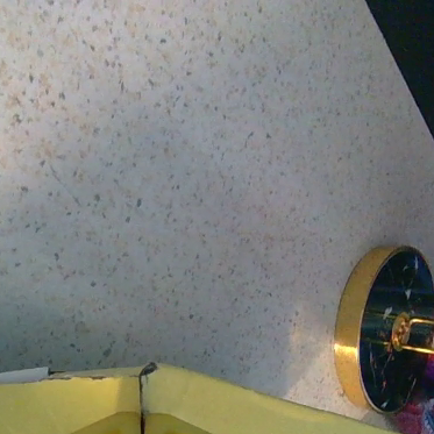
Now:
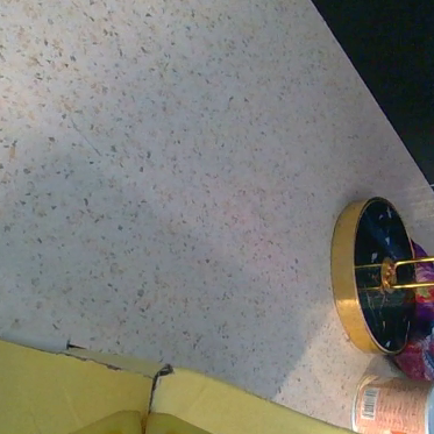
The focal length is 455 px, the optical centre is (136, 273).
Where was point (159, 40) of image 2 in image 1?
[173, 69]
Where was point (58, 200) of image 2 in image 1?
[24, 256]
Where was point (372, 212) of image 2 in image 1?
[396, 263]
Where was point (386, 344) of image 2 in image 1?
[382, 405]
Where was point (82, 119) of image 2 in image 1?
[63, 165]
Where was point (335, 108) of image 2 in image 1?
[377, 142]
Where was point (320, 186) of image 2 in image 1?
[341, 231]
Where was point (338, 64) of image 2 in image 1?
[390, 90]
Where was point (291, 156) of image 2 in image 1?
[312, 198]
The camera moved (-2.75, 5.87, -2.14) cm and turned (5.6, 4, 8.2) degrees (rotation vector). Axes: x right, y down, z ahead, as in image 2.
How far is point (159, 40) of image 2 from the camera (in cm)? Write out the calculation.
In image 1: (173, 69)
Lens distortion: small
Without the rotation = (173, 69) rotated by (-5.6, -4, -8.2) degrees = (115, 120)
Disparity in y = 120 − 40 = 80 px
Pixels from centre = 120 − 273 = -153 px
Depth = (focal length × move down − pixels from centre × move ahead) ÷ disparity = (455 × 5.87 − (-153) × (-2.14)) ÷ 80 = (2670.85 − 327.42) ÷ 80 = 2343.43 ÷ 80 = 29.3 cm
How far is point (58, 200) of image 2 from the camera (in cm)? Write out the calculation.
In image 1: (24, 256)
Lens distortion: small
Without the rotation = (24, 256) rotated by (-5.6, -4, -8.2) degrees = (-9, 319)
Disparity in y = 319 − 200 = 119 px
Pixels from centre = 319 − 273 = 46 px
Depth = (focal length × move down − pixels from centre × move ahead) ÷ disparity = (455 × 5.87 − 46 × (-2.14)) ÷ 119 = (2670.85 − (-98.44)) ÷ 119 = 2769.29 ÷ 119 = 23.3 cm
